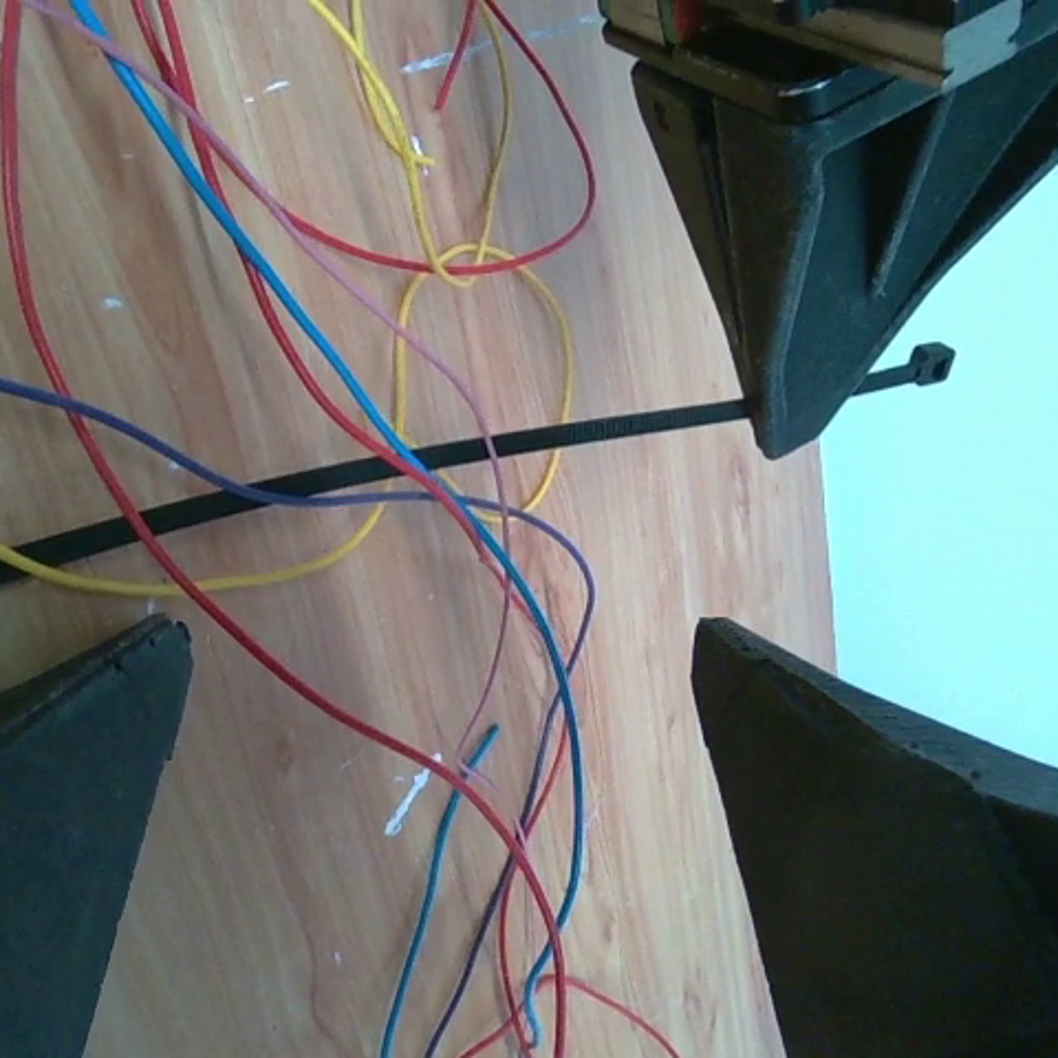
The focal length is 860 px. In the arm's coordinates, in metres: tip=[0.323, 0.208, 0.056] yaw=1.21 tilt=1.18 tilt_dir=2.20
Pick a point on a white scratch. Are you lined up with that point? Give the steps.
White scratch: at (419, 781)
Going straight down, the gripper lands at: (258, 623)
Offset right in the image ≈ 0.054 m
Offset up in the image ≈ -0.043 m
Image right, in the arm's axes = (cos(yaw), sin(yaw)) = (cos(1.21), sin(1.21)) = (0.353, 0.936)
Image up, in the arm's axes = (-sin(yaw), cos(yaw)) = (-0.936, 0.353)
Move = offset right × image right + offset up × image up = 0.054 × (0.353, 0.936) + (-0.043) × (-0.936, 0.353) = (0.059, 0.035) m
Goal = tip + move = (0.323, 0.208) + (0.059, 0.035) = (0.382, 0.243) m
Distance to move = √(0.059² + 0.035²) = 0.069 m
Lined up (within 0.02 m)? 0.069 ≥ 0.02, so no
